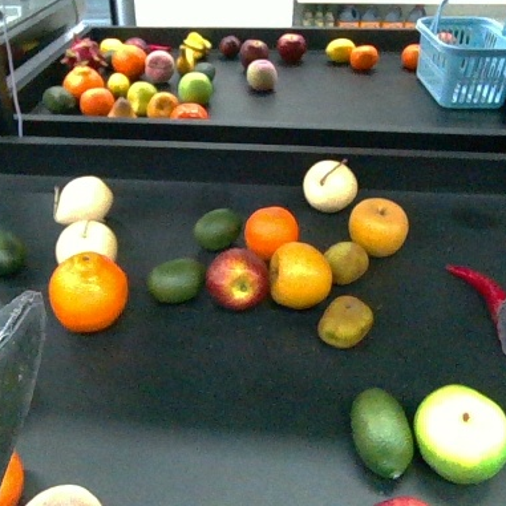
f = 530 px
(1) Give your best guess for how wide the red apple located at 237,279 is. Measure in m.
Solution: 0.077 m
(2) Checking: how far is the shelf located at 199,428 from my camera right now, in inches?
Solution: 21.6 in
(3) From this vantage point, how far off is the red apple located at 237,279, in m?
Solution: 0.660 m
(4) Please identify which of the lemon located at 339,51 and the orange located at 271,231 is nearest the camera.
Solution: The orange
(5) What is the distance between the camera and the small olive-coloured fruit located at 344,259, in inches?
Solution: 28.7 in
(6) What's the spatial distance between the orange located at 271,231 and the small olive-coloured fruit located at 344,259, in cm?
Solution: 10.7 cm
